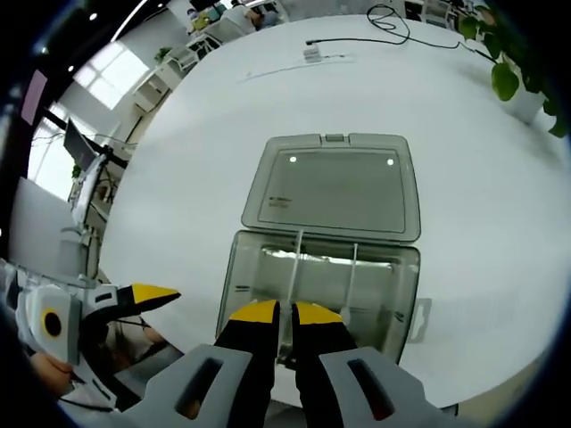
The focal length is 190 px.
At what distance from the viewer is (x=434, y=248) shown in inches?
5.83

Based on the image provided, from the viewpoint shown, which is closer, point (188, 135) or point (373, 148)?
point (373, 148)

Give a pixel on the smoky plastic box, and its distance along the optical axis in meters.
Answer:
(234,285), 0.169 meters

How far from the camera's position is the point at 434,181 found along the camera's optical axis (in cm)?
16.6

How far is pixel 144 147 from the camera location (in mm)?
476

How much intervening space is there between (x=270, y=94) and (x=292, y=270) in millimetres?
317

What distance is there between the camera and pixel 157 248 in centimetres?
28.1

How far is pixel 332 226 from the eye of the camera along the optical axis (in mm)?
162

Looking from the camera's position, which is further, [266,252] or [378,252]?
[266,252]

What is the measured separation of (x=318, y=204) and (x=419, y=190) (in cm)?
12.0

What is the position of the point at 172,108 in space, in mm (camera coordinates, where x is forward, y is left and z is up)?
(499, 406, 391)

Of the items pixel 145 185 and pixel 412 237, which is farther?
pixel 145 185

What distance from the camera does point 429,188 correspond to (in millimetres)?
166

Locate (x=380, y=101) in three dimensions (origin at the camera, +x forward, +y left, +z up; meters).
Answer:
(0.223, -0.145, 0.180)

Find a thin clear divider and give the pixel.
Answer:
[294, 259]

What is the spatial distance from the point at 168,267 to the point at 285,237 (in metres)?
0.222

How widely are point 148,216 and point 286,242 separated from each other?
1.073 ft

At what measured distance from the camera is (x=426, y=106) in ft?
0.634

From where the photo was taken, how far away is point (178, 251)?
0.847 feet
